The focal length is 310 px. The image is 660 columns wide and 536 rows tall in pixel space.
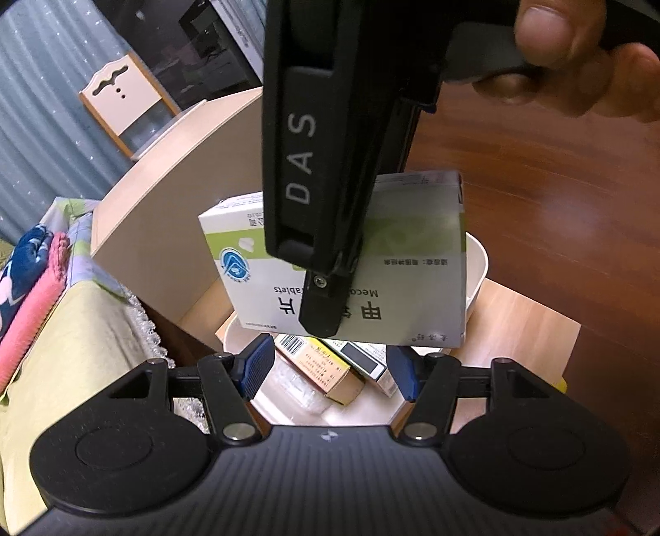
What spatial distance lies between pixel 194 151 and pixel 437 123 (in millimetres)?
1246

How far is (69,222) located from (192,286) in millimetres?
1246

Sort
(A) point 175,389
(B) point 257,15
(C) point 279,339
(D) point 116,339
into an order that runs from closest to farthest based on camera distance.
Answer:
(A) point 175,389, (C) point 279,339, (D) point 116,339, (B) point 257,15

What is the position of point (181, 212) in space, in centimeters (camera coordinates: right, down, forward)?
(-22.8, -8.7, 42.4)

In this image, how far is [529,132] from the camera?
1002 millimetres

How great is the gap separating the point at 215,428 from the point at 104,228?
0.49 meters

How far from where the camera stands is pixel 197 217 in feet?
1.46

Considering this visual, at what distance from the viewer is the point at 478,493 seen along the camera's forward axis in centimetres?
4.0

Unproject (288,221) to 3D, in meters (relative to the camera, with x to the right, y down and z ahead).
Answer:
(-0.011, -0.013, 0.079)

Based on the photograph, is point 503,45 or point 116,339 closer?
point 503,45

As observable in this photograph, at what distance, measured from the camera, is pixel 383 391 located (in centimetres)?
35.7

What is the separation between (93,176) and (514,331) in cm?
184.0

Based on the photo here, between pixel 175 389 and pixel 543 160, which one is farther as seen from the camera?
pixel 543 160

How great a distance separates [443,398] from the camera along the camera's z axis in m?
0.07

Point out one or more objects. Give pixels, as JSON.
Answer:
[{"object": "white bin", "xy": [479, 264]}]

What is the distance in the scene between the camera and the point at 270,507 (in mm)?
39

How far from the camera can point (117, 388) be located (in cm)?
7.0

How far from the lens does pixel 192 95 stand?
2.37 meters
